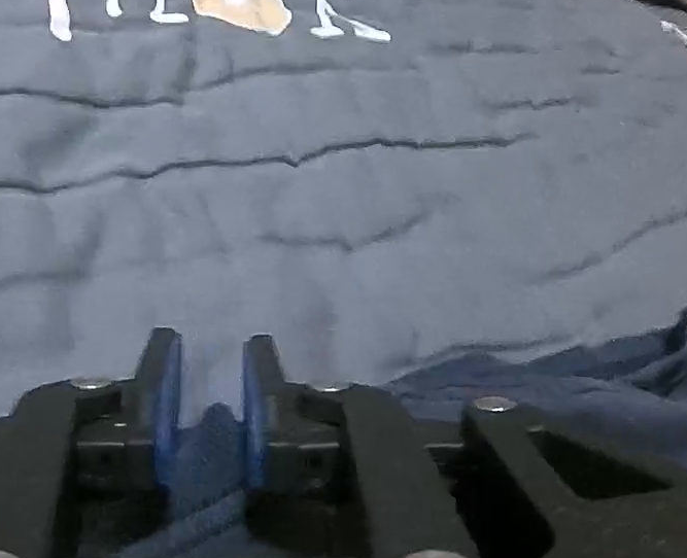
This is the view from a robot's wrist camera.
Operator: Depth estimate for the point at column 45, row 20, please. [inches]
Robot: 12.2 inches
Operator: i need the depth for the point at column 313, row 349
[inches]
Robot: 9.2 inches
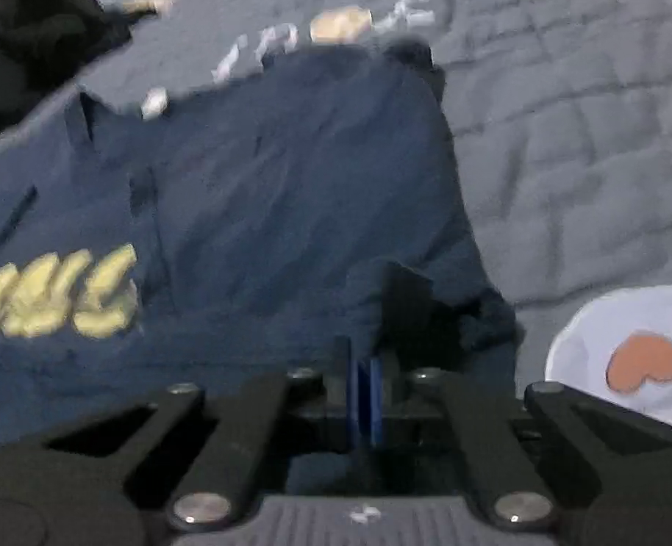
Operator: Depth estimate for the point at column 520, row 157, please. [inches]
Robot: 10.1 inches
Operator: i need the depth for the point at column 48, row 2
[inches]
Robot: 23.6 inches
